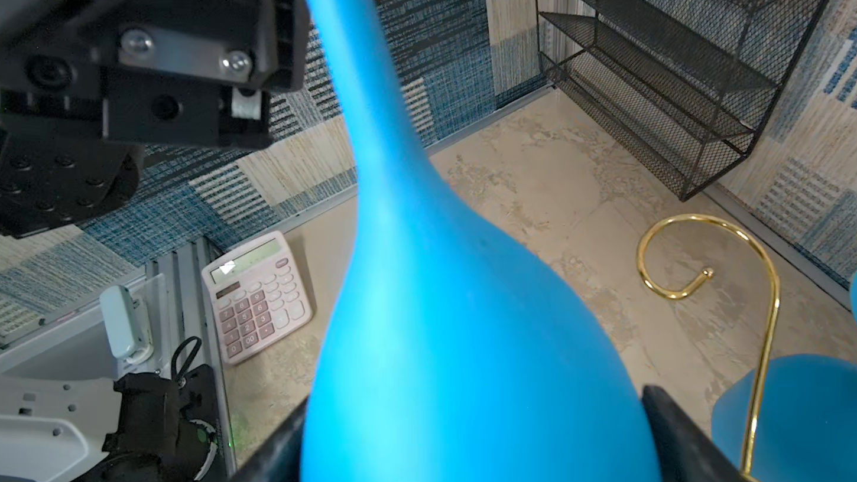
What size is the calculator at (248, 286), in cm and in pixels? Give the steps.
Actual span ~ 15.1 cm
Edges: (232, 250), (274, 343)
Apparent span = sqrt((274 - 232)**2 + (343 - 250)**2) = 102 px
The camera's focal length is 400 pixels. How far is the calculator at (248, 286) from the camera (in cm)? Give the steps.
Distance from the camera = focal length * actual span / apparent span = 400 * 15.1 / 102 = 59.2 cm
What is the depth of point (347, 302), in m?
0.068
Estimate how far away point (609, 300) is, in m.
0.530
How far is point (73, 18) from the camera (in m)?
0.084
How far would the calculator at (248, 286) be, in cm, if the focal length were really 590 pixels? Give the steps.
Distance from the camera = focal length * actual span / apparent span = 590 * 15.1 / 102 = 87.3 cm
